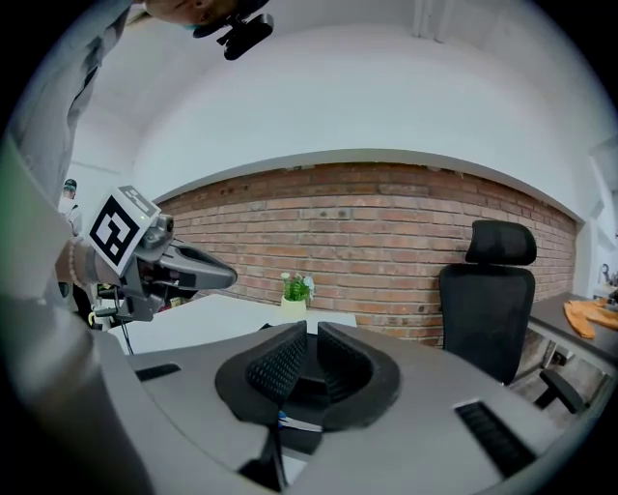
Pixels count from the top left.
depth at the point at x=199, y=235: 0.917 m.
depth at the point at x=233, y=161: 0.656 m.
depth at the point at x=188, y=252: 0.182 m.
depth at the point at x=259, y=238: 0.771 m.
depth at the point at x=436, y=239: 0.547 m.
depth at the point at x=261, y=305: 0.715 m.
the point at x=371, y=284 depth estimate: 0.620 m.
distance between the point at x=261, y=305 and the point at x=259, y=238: 0.361 m.
